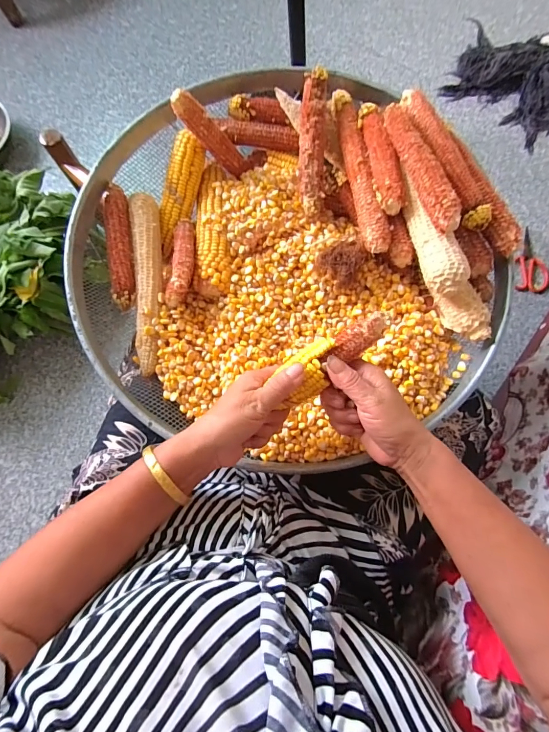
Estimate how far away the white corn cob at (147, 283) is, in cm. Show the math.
Edge pixels: (144, 193), (152, 374)
True size ≈ 22.4 cm
Size in the image = √((152 − 144)² + (374 − 193)²) = 181 px
Focal length ≈ 360 px
Depth = focal length × true size / size in the image = 360 × 22.4 / 181 = 44.6 cm
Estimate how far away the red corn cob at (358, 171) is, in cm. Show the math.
Edge pixels: (335, 91), (381, 254)
True size ≈ 20.7 cm
Size in the image = √((381 − 335)² + (254 − 91)²) = 169 px
Depth = focal length × true size / size in the image = 360 × 20.7 / 169 = 44.1 cm
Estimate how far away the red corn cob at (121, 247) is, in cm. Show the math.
Edge pixels: (112, 183), (126, 310)
True size ≈ 15.8 cm
Size in the image = √((126 − 112)² + (310 − 183)²) = 128 px
Depth = focal length × true size / size in the image = 360 × 15.8 / 128 = 44.4 cm
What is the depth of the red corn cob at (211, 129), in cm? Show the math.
Edge pixels: (173, 93), (243, 172)
True size ≈ 13.5 cm
Size in the image = √((243 − 173)² + (172 − 93)²) = 106 px
Depth = focal length × true size / size in the image = 360 × 13.5 / 106 = 45.8 cm
